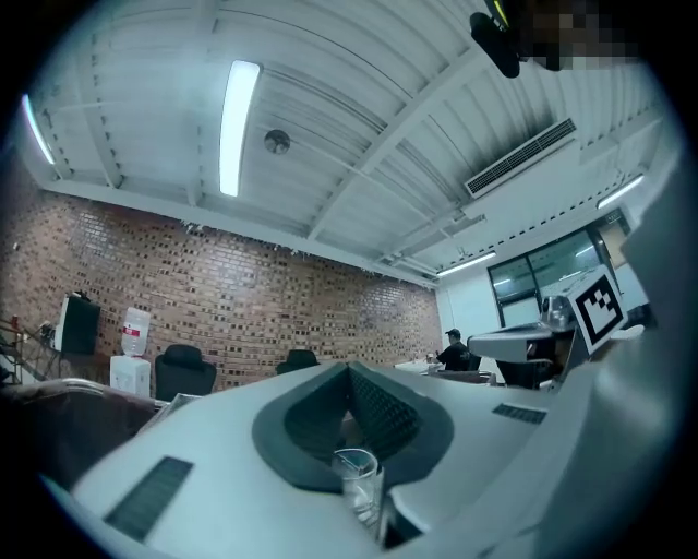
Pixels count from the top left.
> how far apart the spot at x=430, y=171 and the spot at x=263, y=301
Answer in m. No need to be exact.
3.1
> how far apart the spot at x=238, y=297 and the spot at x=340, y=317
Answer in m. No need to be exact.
1.7
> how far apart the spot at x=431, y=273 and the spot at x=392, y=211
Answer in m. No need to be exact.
2.4
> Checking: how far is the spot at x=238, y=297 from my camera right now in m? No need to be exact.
2.1
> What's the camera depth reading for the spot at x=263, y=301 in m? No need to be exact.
2.2
